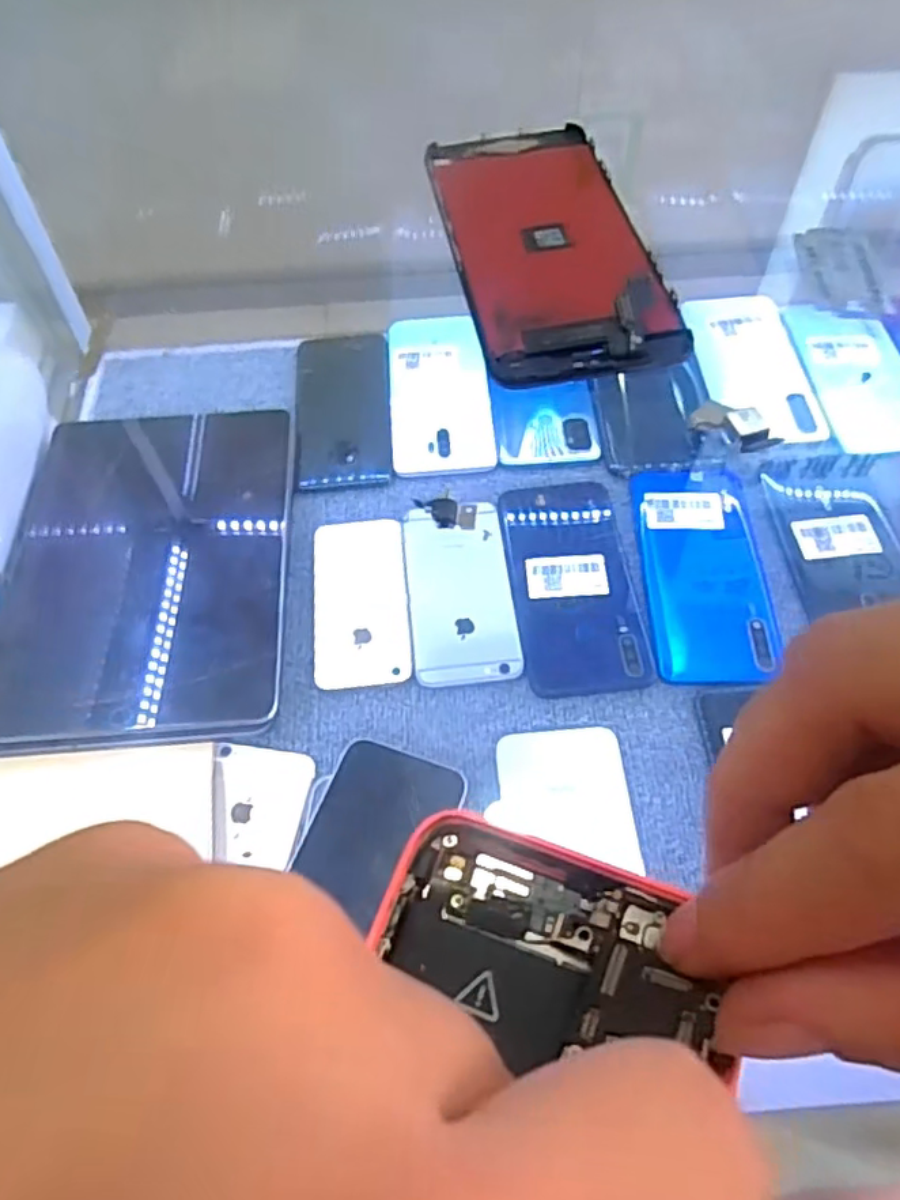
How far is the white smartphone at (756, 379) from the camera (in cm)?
58.9
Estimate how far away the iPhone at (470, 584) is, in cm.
49.3
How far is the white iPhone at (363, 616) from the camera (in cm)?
49.5
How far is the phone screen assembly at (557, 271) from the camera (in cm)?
23.2
